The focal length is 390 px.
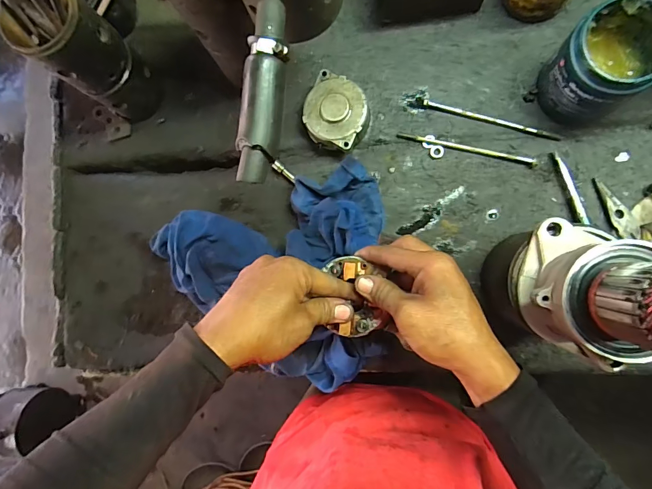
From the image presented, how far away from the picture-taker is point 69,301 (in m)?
0.550

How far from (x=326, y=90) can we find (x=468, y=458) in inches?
16.70

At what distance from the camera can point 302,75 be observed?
0.514m

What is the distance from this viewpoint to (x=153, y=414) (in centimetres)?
26.3

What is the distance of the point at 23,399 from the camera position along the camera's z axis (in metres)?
1.314

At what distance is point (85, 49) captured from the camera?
394 millimetres

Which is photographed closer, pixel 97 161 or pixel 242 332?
pixel 242 332

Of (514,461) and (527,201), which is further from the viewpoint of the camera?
(527,201)

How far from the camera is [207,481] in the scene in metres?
1.409

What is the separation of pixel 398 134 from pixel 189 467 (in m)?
1.406

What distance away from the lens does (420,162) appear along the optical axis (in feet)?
1.616

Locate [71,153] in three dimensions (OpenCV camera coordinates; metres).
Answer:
(-0.360, -0.128, 0.552)

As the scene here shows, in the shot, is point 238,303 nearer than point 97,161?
Yes

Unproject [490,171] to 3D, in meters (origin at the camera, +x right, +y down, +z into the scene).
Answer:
(0.203, -0.090, 0.483)

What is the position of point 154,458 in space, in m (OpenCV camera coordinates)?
(-0.120, 0.149, 0.272)

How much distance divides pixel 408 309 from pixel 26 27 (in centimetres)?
46.4

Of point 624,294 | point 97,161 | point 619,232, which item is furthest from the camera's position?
point 97,161

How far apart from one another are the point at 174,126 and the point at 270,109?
33.1 centimetres

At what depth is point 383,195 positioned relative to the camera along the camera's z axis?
49.8 cm

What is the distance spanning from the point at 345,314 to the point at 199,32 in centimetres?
33.0

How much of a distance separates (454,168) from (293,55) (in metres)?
0.256

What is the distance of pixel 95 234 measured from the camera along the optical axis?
548 millimetres

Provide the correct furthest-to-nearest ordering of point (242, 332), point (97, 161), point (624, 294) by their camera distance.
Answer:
point (97, 161) > point (242, 332) > point (624, 294)
